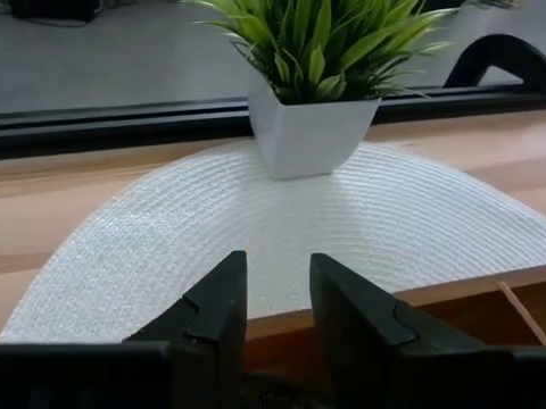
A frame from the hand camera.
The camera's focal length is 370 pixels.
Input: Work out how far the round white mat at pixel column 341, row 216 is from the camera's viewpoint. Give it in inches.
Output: 9.9 inches.
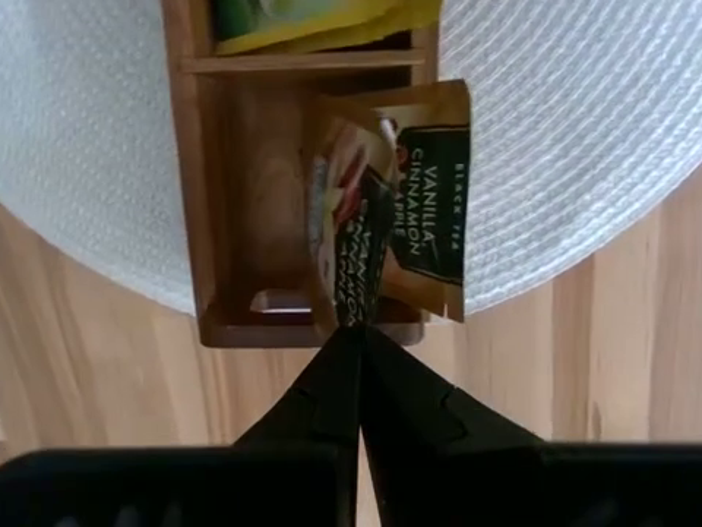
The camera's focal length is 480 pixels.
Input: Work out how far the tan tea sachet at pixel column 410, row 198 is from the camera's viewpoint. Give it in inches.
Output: 4.6 inches.
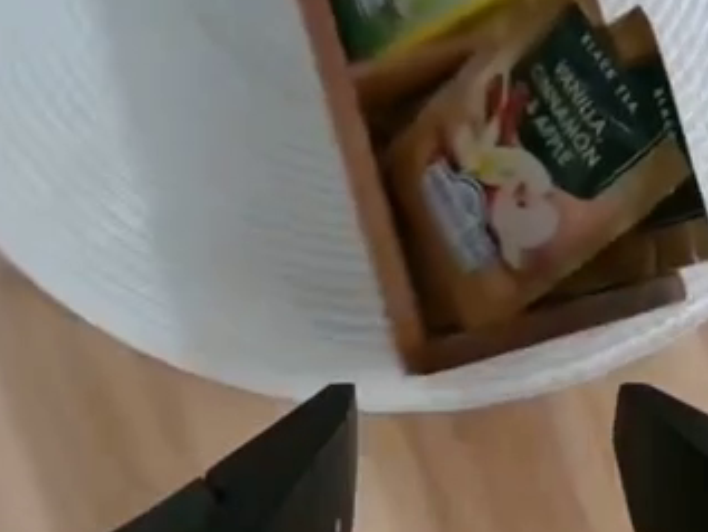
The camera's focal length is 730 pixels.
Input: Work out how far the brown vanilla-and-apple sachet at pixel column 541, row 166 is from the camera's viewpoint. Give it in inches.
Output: 7.0 inches.
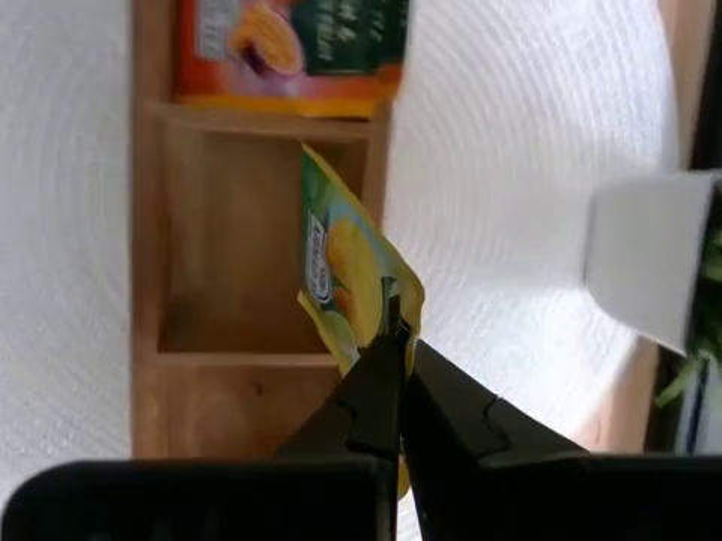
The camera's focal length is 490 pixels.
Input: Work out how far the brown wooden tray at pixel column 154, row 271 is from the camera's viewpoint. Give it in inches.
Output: 6.0 inches.
